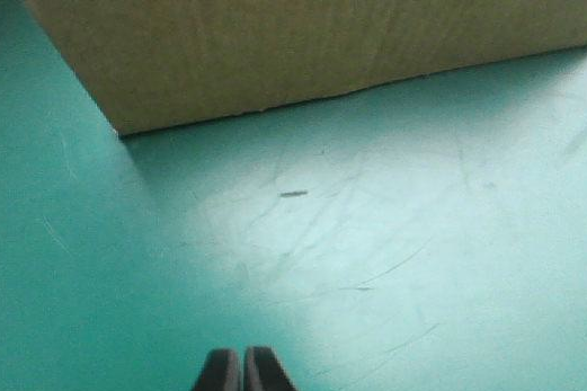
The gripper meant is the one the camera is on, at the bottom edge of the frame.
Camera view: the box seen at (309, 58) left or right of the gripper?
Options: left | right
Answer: right
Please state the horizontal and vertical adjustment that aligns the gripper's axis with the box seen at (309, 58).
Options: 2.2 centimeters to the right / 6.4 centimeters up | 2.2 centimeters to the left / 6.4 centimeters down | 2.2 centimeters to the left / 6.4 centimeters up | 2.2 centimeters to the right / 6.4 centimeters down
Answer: 2.2 centimeters to the right / 6.4 centimeters up
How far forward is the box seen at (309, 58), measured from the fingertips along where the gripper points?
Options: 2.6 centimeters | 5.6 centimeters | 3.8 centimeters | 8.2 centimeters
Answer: 8.2 centimeters
